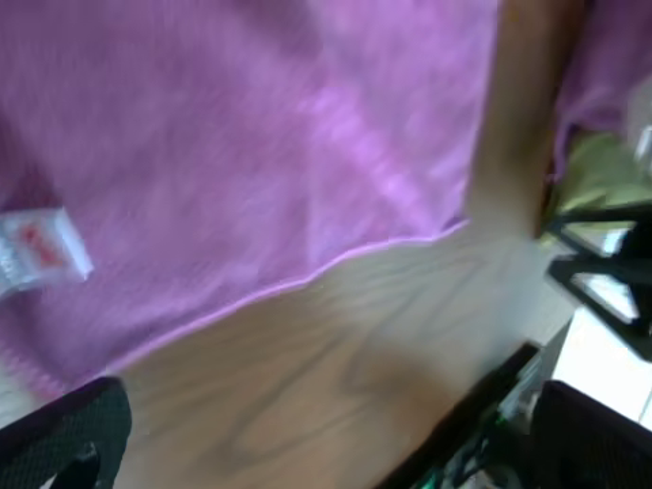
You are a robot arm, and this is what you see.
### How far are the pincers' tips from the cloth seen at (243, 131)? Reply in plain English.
Distance from the claw tips to the cloth seen at (243, 131) is estimated at 10.8 centimetres.

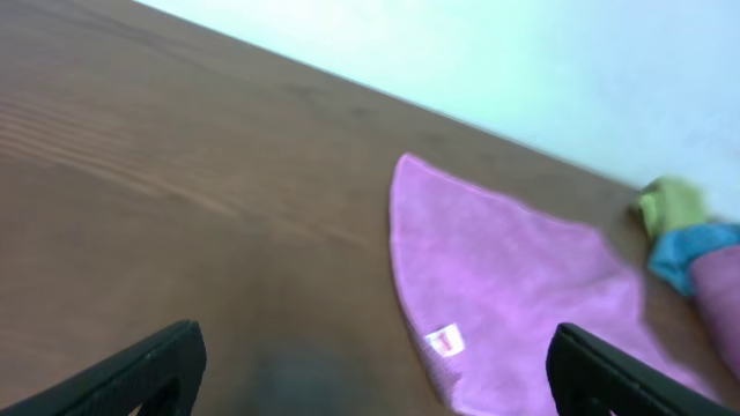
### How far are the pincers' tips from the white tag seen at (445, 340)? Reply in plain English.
Distance from the claw tips to the white tag seen at (445, 340) is estimated at 21.6 centimetres.

